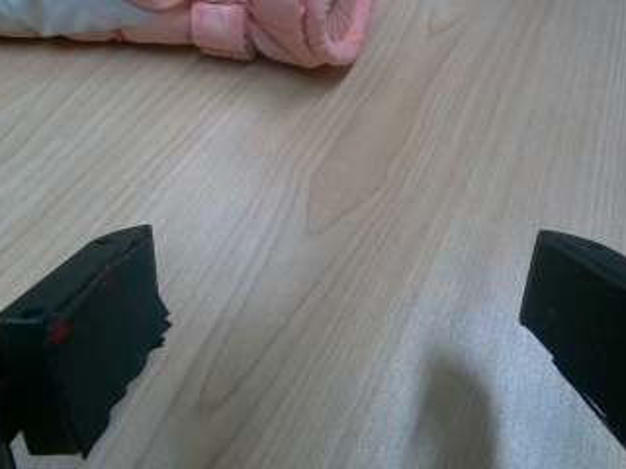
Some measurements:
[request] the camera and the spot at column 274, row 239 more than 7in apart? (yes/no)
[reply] no
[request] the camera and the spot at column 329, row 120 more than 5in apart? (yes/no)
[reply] yes
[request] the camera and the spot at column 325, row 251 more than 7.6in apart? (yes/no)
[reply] no
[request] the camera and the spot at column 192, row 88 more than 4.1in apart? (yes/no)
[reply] yes
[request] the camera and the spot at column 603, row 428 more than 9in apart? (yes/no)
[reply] no
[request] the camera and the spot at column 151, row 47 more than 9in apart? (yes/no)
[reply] no
